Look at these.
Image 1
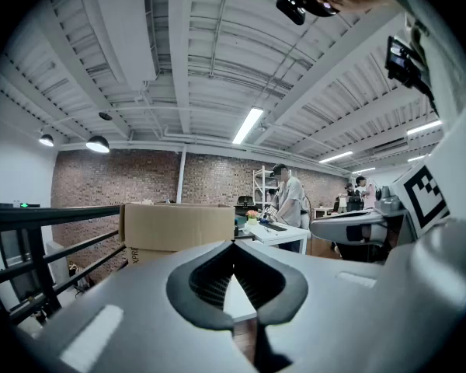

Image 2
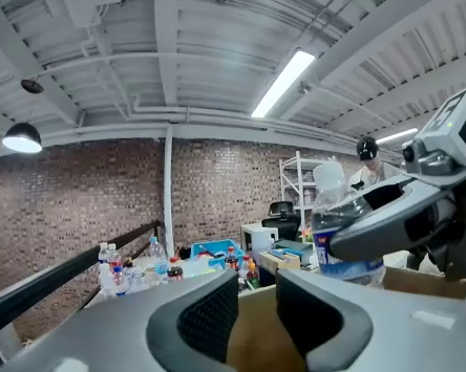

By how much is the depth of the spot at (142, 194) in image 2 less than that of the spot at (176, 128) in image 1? 1.3 feet
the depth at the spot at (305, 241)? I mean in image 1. 3.6 feet
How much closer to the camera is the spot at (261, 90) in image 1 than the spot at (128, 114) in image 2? 1.8 feet
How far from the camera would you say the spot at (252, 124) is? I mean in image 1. 6.2 feet
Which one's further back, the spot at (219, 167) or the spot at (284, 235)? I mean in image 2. the spot at (219, 167)
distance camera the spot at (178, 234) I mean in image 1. 1.2 feet
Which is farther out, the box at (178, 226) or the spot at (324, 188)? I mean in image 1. the spot at (324, 188)
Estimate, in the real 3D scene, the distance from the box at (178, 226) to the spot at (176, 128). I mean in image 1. 11.0 feet
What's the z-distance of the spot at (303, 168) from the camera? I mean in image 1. 13.9 feet
